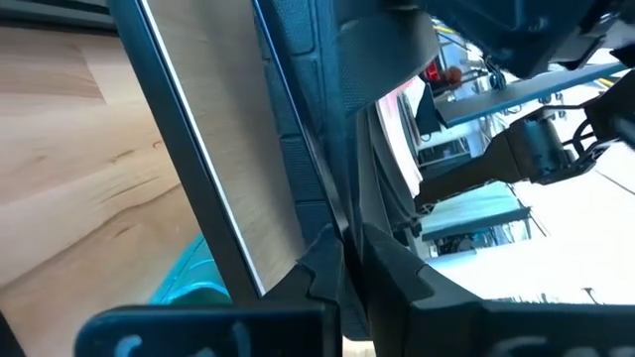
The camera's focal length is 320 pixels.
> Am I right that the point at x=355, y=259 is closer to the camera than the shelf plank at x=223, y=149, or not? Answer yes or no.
yes
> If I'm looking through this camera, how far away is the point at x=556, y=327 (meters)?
~0.035 m
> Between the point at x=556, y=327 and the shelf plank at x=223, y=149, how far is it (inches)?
~4.4 in
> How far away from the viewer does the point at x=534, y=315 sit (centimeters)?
~3.5 cm
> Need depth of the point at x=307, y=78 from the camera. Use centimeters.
~11.1 cm
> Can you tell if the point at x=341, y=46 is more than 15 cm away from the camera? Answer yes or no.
no
